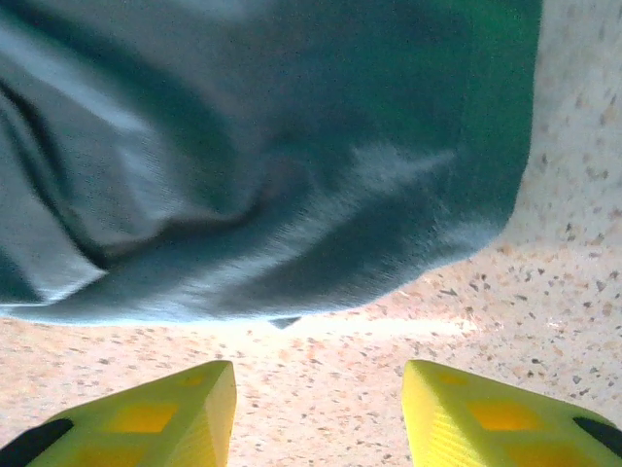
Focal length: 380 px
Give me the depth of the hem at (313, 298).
about 122 millimeters
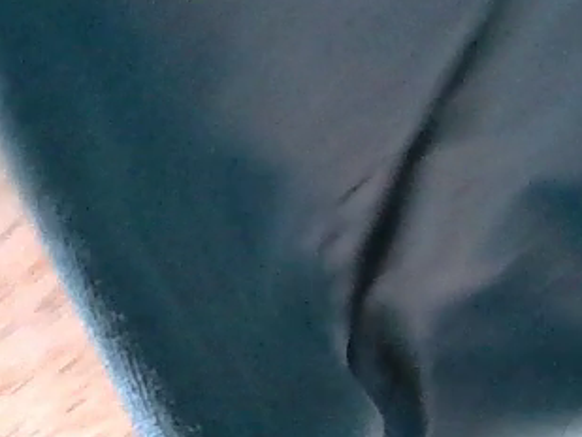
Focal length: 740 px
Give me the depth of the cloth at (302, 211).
about 165 millimeters
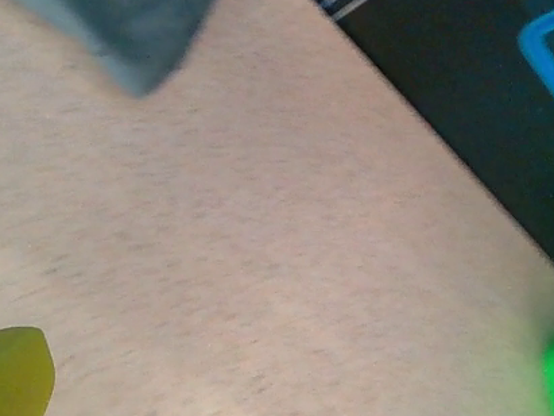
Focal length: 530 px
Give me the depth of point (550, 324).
about 680 millimeters
